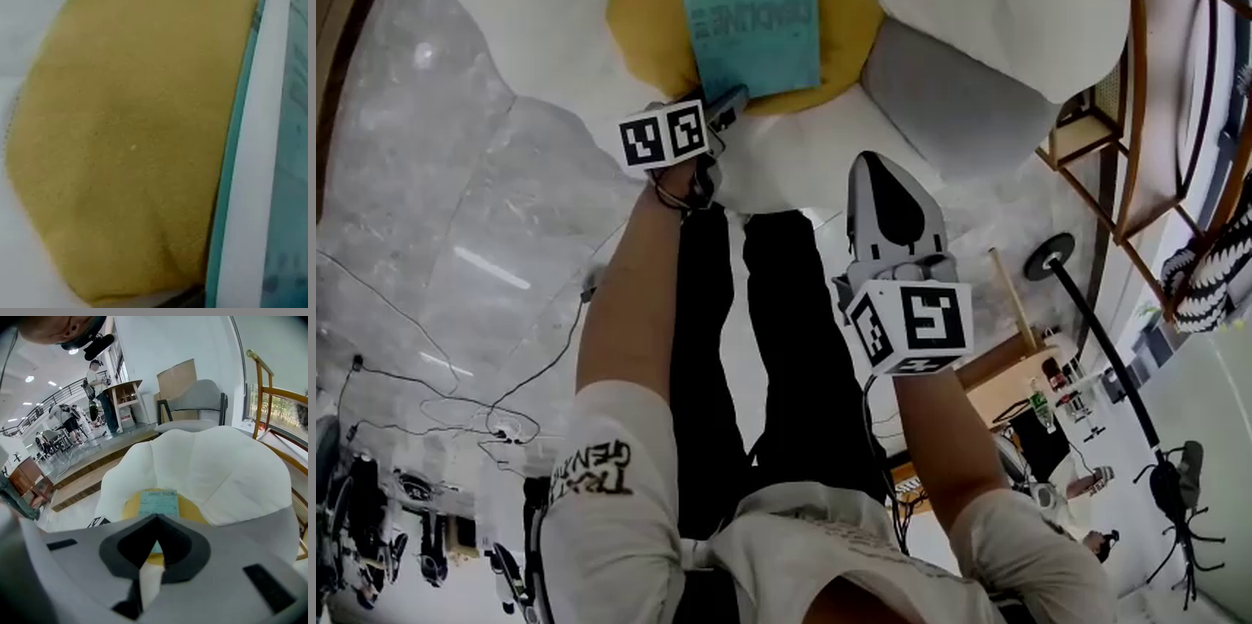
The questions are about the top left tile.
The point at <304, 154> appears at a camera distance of 0.075 m.
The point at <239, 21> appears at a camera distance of 0.122 m.
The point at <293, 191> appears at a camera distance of 0.069 m.
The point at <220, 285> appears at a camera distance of 0.089 m.
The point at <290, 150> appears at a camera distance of 0.068 m.
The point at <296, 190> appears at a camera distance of 0.070 m.
